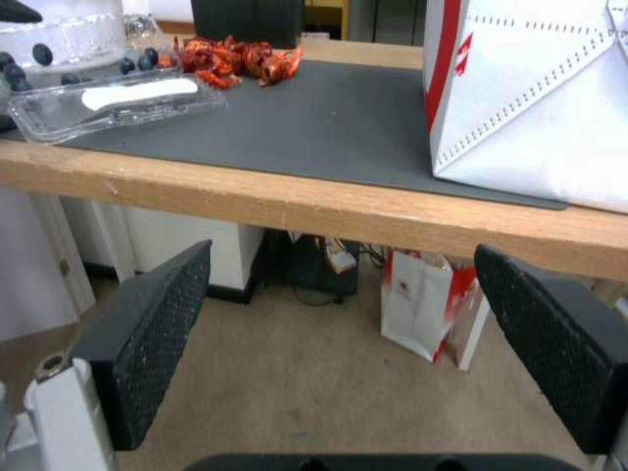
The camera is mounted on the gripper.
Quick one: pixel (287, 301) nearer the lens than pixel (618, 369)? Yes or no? No.
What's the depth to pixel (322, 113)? The depth is 40.2 cm.
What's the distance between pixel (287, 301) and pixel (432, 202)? My estimate is 107.8 cm.
